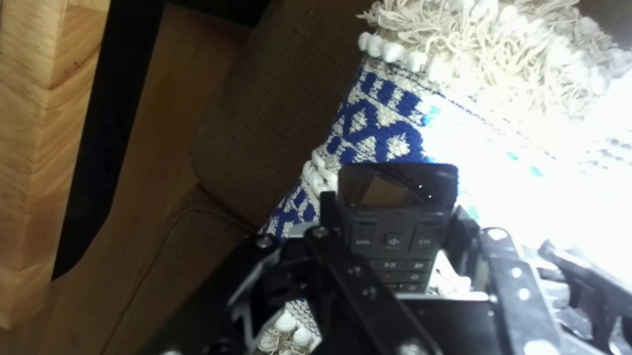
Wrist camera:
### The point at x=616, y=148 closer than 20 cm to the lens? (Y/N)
N

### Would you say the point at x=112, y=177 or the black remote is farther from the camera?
the point at x=112, y=177

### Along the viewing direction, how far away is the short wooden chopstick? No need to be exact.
I don't see a short wooden chopstick.

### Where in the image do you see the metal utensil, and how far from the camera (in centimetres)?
I'd need a view that shows the metal utensil, and this one doesn't.

